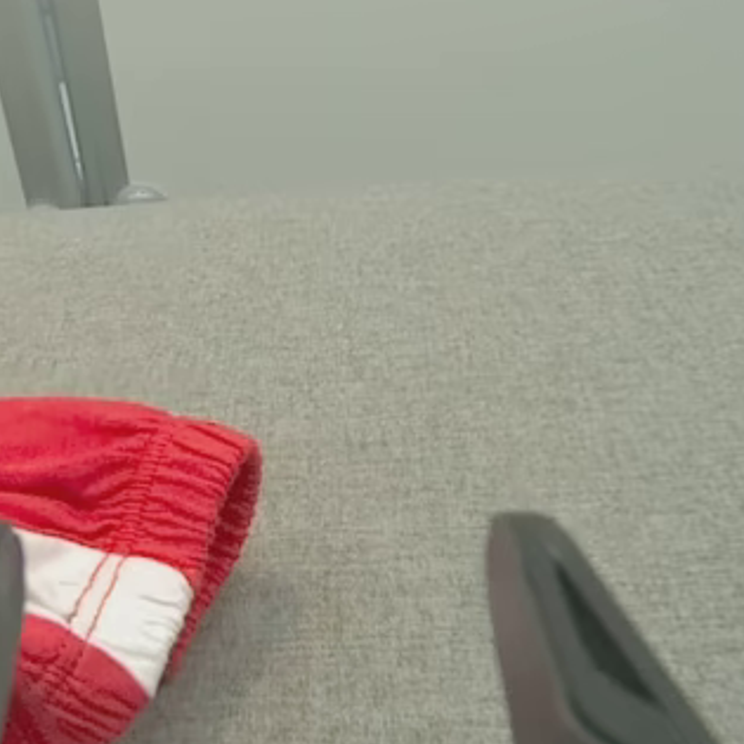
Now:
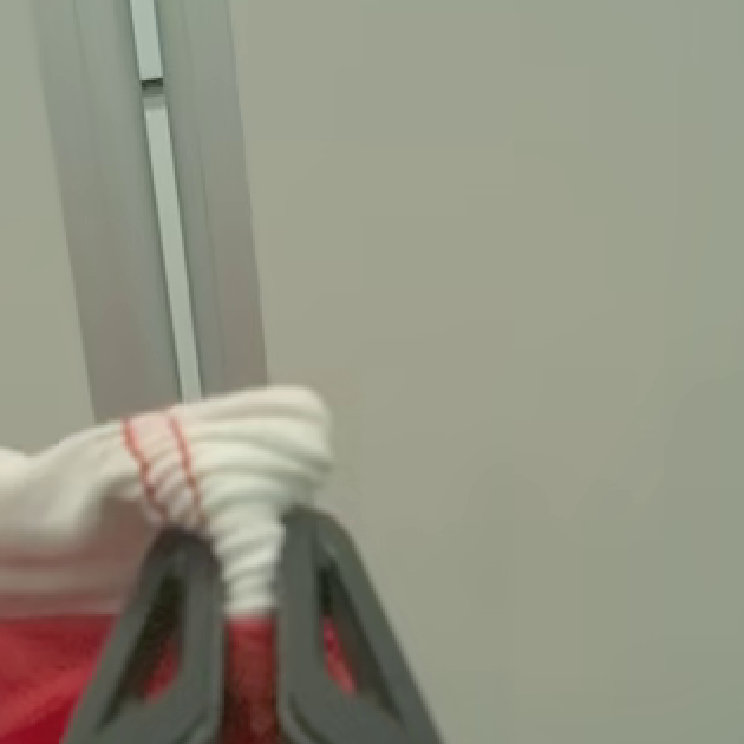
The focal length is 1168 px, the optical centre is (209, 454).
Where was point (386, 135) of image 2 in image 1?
out of view
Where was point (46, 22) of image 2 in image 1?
out of view
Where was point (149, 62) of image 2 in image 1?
out of view
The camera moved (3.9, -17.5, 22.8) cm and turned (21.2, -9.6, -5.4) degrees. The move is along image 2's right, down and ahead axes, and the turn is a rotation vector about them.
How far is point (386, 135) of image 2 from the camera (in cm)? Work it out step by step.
Match in image 1: out of view, so can't triangulate
Depth by eye ≈ 44.1 cm
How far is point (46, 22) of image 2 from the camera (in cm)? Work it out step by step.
Match in image 1: out of view, so can't triangulate
Depth by eye ≈ 45.0 cm
